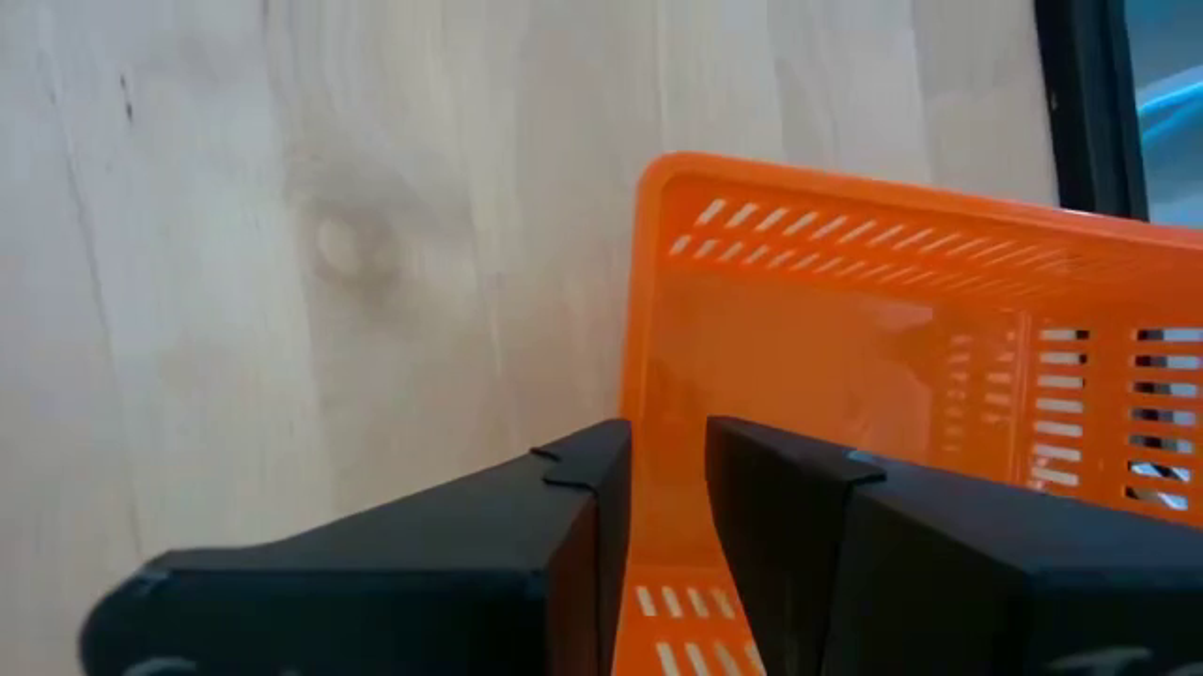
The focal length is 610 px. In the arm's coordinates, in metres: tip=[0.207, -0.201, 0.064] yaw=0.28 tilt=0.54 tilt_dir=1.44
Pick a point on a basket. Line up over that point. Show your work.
Basket: pixel (959, 331)
Going straight down, the gripper lands at: (661, 449)
Gap right in the image ≈ 0.138 m
Gap up in the image ≈ 0.038 m
Image right, in the arm's axes = (cos(yaw), sin(yaw)) = (cos(0.28), sin(0.28)) = (0.961, 0.276)
Image up, in the arm's axes = (-sin(yaw), cos(yaw)) = (-0.276, 0.961)
Move = gap right × image right + gap up × image up = 0.138 × (0.961, 0.276) + 0.038 × (-0.276, 0.961) = (0.122, 0.075) m
New position = tip + move = (0.207, -0.201) + (0.122, 0.075) = (0.329, -0.126) m
Length of the move = √(0.122² + 0.075²) = 0.143 m
Lined up before moving (within 0.02 m)? 0.143 ≥ 0.02, so no
